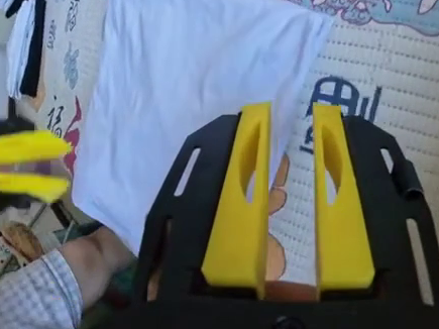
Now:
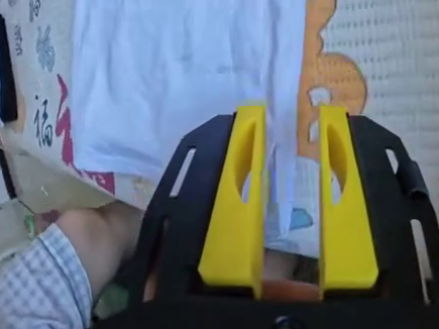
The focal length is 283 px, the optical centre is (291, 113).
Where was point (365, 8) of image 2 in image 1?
[306, 223]
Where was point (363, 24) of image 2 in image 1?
[300, 233]
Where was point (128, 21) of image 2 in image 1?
[137, 115]
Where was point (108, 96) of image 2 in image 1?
[109, 169]
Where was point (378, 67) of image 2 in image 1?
[300, 265]
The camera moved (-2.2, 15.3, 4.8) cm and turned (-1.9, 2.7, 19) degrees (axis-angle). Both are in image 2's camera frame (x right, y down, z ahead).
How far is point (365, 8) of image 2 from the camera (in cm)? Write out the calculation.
Match in image 1: (306, 223)
Lens distortion: too large to triangulate
Depth: about 18.8 cm
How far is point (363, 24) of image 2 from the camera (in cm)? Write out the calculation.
Match in image 1: (300, 233)
Lens distortion: too large to triangulate
Depth: about 19.1 cm
